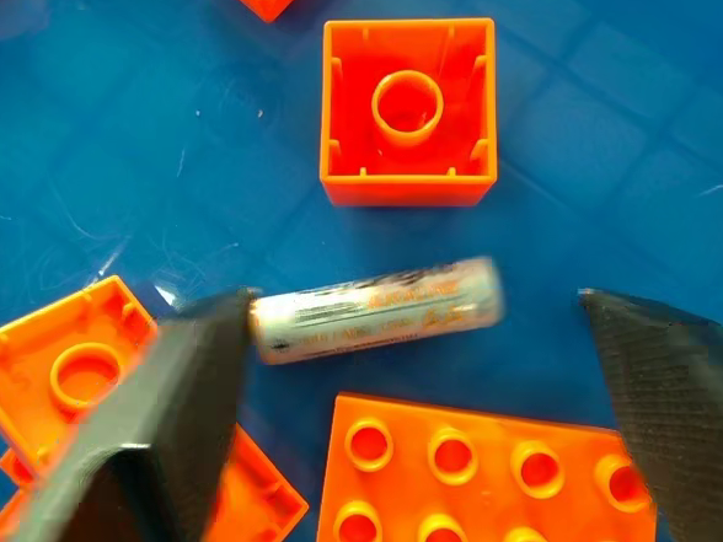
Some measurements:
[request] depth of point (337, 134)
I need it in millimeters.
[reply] 104 mm
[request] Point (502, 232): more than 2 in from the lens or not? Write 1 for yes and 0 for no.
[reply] 1
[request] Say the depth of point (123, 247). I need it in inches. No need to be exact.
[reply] 4 in
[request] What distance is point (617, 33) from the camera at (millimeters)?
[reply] 118 mm
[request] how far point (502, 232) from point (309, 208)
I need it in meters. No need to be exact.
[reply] 0.04 m
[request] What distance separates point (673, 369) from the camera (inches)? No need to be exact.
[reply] 3 in
